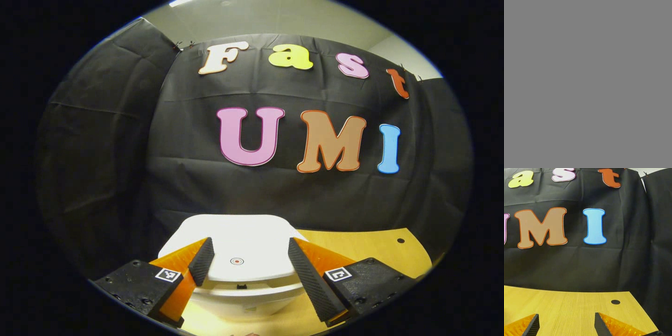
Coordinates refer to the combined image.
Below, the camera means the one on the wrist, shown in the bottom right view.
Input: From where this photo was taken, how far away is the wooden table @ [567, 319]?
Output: Approximately 41.9 cm.
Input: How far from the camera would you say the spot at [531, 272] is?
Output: Approximately 73.7 cm.
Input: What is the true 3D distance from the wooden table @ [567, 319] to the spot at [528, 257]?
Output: Approximately 53.7 cm.
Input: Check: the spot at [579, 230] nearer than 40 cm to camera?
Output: Nope.
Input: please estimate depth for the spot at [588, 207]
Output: Approximately 76.2 cm.
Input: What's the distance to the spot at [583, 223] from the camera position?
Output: Approximately 76.1 cm.
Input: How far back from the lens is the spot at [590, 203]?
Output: Approximately 76.3 cm.
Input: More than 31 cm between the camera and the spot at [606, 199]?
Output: Yep.
